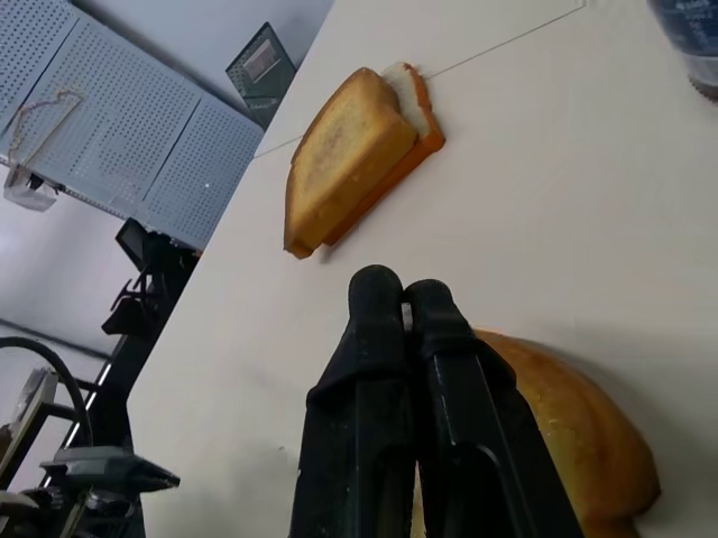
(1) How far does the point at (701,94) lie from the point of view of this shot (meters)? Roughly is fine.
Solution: 0.15 meters
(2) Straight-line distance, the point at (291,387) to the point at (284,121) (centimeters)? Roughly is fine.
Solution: 45 centimeters
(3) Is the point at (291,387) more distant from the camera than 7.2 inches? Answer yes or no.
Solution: yes
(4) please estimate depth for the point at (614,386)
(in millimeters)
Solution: 124 millimeters
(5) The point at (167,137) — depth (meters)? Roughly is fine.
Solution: 1.42 meters
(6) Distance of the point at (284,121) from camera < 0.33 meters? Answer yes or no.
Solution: no
